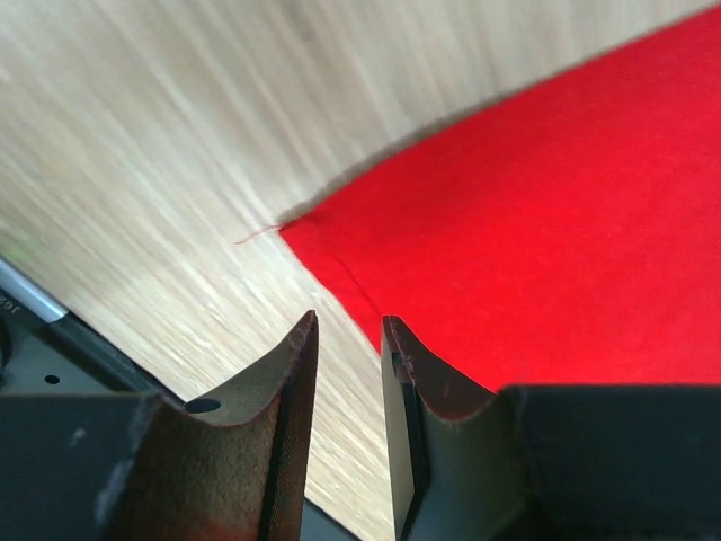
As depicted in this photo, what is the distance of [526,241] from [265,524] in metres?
0.18

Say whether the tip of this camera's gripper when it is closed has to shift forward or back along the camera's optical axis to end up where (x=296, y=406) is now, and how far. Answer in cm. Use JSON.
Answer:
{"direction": "back", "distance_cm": 5.7}

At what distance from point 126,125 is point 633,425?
0.589 feet

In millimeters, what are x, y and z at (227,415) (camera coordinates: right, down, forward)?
(-22, 23, 70)

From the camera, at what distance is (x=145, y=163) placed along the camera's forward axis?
0.556 ft

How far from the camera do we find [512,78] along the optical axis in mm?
172

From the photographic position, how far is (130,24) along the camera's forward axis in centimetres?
14.4

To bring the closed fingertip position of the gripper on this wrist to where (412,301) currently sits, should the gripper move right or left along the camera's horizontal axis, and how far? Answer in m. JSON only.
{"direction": "right", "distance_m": 0.029}

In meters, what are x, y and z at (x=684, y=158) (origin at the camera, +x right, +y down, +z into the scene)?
(0.148, -0.053, 0.201)

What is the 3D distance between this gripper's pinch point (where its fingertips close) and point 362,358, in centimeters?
9.7

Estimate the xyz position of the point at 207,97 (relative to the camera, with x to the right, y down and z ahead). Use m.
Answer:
(-0.056, -0.064, 0.160)

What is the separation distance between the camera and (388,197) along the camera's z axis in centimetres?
19.3

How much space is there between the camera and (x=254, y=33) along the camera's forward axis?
0.495ft

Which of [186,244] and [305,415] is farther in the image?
[186,244]

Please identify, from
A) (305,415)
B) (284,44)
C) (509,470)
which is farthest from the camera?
(284,44)

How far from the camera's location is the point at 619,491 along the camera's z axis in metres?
0.03

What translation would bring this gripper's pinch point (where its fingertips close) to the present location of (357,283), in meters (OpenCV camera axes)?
(0.001, -0.013, 0.066)

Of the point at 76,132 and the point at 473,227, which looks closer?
the point at 76,132

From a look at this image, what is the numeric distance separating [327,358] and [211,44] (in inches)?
6.14

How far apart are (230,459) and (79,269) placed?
17.8 cm

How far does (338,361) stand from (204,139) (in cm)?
13.1

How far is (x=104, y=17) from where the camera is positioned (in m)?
0.14

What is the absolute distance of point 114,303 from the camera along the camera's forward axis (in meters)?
0.20

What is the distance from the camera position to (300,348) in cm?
11.3

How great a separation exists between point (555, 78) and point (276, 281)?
14.6cm

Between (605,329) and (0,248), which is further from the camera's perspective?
(605,329)

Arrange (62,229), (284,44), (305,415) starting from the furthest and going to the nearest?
(62,229) > (284,44) > (305,415)
